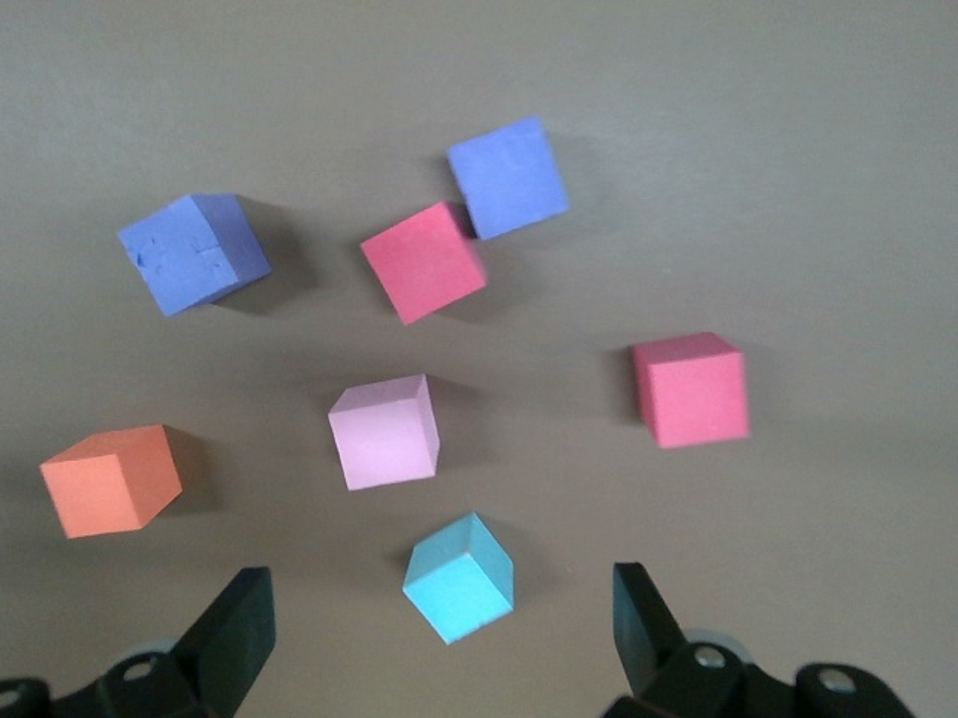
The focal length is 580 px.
I need the distance from the fingertips to the light-blue cube. A rough figure will do. Say it as you would aloud.
=> twenty-eight centimetres
